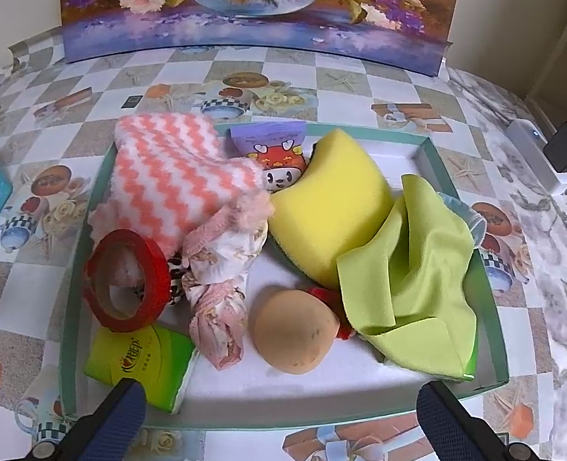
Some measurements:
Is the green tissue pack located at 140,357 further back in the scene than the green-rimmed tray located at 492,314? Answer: no
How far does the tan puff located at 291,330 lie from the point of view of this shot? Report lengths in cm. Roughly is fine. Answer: 18 centimeters
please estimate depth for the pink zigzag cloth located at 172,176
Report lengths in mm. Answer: 190 millimeters
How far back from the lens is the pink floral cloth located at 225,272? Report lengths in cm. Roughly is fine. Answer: 17 centimeters
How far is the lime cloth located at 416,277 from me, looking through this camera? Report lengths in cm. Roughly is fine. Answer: 18 centimeters
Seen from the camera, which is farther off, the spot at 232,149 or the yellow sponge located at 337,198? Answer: the spot at 232,149
